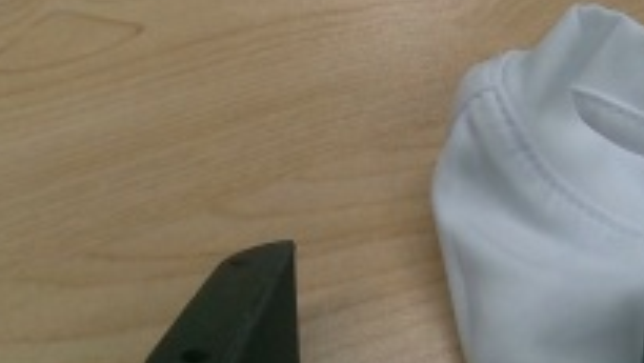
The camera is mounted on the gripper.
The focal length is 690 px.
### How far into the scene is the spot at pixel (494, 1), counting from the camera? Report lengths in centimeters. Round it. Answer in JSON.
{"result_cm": 16}

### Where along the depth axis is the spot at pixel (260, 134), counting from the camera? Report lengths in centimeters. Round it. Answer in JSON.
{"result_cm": 14}

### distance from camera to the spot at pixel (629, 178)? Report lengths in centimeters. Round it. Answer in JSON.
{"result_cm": 10}

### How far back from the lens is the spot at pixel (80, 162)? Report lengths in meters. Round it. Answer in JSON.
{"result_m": 0.13}

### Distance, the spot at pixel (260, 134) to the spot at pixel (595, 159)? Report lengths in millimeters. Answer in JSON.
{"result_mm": 64}

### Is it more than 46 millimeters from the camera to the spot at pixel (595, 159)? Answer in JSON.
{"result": true}

